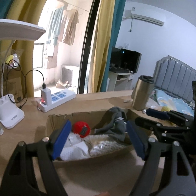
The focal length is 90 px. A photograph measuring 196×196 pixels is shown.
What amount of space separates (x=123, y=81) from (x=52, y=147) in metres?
1.70

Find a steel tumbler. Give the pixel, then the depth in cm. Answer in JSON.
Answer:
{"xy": [142, 93], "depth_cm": 39.3}

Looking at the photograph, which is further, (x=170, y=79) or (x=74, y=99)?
(x=170, y=79)

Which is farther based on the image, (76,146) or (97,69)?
(97,69)

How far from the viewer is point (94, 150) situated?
0.16 m

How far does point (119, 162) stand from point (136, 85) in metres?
0.35

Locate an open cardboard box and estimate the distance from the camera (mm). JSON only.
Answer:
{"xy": [83, 116], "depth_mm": 250}

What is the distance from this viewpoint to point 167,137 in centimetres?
9.0

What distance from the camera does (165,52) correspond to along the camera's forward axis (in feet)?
4.93

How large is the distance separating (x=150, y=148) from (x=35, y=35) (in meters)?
0.30

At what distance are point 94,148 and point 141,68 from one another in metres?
2.16

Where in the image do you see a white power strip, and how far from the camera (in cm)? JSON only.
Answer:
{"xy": [56, 99], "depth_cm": 36.1}

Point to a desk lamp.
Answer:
[8,105]

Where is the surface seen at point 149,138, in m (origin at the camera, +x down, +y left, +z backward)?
(0.040, -0.050, -0.073)

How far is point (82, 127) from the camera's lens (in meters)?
0.23

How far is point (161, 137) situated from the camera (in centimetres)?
9.7

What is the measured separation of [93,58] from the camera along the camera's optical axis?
968 millimetres

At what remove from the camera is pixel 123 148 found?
163 millimetres

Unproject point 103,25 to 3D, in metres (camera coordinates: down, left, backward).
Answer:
(-0.785, -0.063, -0.766)

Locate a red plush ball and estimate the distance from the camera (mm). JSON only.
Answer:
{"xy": [81, 129], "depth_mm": 231}

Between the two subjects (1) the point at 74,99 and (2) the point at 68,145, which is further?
(1) the point at 74,99

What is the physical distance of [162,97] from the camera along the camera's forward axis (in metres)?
1.30
